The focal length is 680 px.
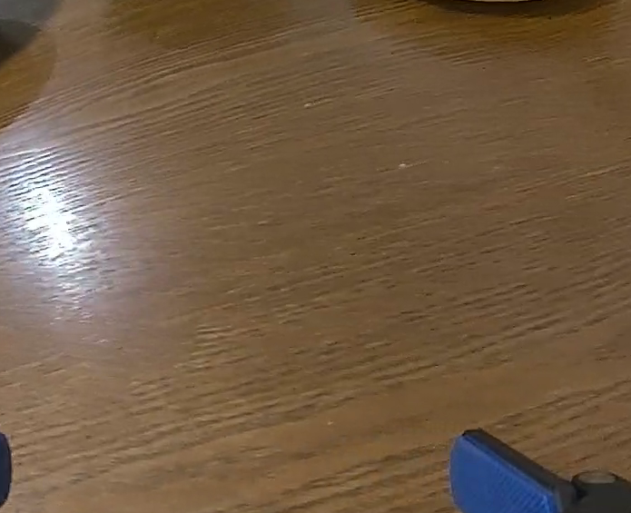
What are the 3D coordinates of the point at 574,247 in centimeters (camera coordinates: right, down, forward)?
(10.9, -0.4, 27.0)

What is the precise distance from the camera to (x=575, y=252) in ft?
0.88

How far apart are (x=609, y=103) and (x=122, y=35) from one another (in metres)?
0.30

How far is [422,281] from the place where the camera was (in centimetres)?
27.1

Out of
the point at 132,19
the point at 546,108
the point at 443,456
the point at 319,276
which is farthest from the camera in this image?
the point at 132,19

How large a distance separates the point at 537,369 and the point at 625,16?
9.68 inches

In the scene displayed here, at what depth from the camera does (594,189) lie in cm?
28.7

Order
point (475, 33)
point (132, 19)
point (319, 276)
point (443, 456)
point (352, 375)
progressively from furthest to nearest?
point (132, 19) > point (475, 33) > point (319, 276) > point (352, 375) > point (443, 456)

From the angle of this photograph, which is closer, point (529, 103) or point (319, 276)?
point (319, 276)

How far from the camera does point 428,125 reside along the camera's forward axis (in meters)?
0.32

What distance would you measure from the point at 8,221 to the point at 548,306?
265 millimetres

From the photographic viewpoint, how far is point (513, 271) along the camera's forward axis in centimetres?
26.7

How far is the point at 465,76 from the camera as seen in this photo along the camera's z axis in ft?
1.12

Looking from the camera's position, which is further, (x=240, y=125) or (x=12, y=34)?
(x=12, y=34)

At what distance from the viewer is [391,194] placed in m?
0.30

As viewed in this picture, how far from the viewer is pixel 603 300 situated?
253 millimetres

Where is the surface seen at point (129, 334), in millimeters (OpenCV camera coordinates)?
(-78, 33, 274)

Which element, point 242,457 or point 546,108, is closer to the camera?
point 242,457

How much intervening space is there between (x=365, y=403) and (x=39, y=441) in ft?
0.43

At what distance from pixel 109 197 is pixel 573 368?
22.9 centimetres

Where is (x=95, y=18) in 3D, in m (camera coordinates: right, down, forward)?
(-0.152, -0.170, 0.438)

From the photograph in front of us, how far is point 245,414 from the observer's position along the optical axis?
0.806 feet
